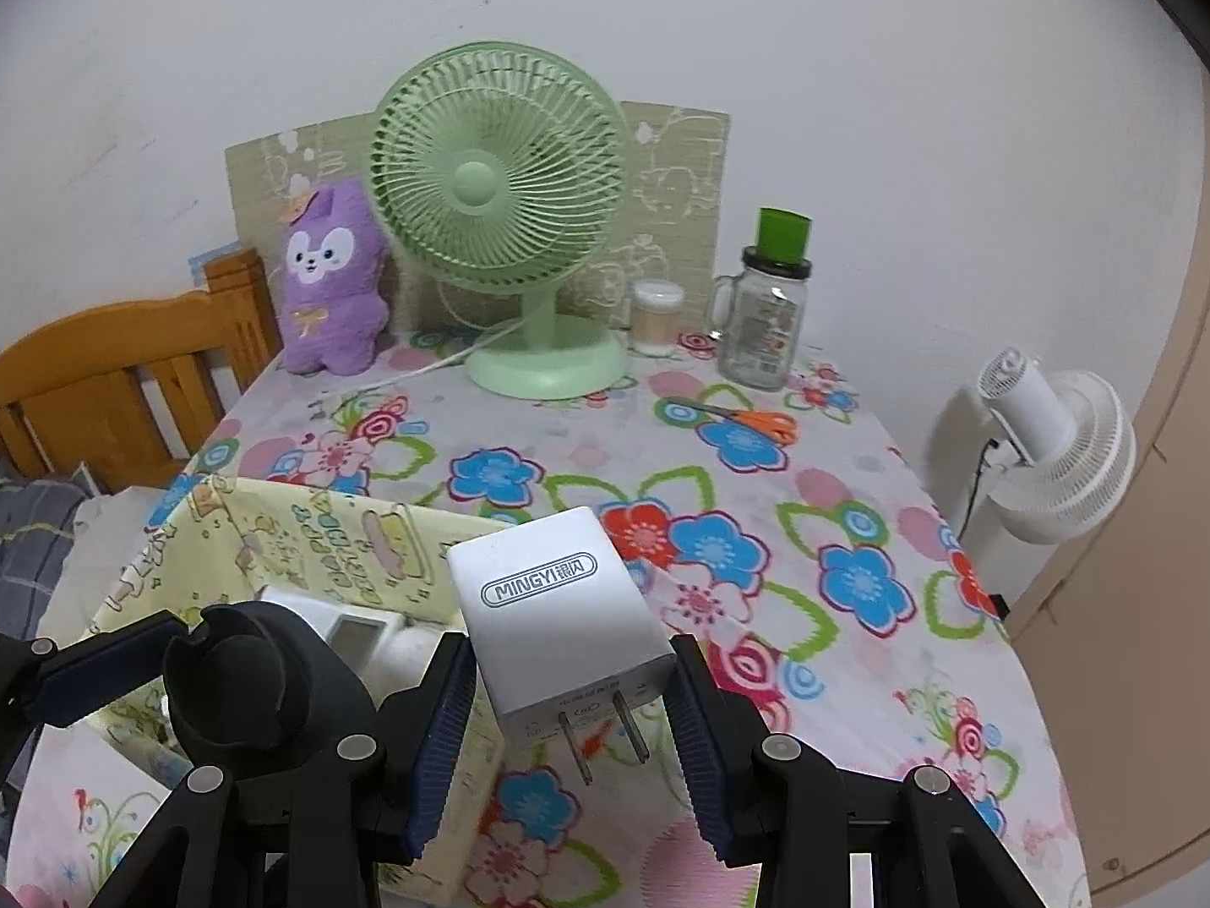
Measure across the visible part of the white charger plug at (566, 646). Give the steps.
Physical size: about 3.9 cm
Opposite edges: (480, 674), (659, 618)
Size in the image = sqrt((659 - 480)^2 + (674 - 618)^2) = 188 px
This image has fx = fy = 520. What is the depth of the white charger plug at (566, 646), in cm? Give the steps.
Depth = focal length * physical size / size in the image = 520 * 3.9 / 188 = 10.8 cm
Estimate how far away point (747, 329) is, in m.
0.477
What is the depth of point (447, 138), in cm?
29.7
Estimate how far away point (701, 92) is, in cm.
41.3
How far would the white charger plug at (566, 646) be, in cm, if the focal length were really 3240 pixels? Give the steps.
Depth = focal length * physical size / size in the image = 3240 * 3.9 / 188 = 67.2 cm
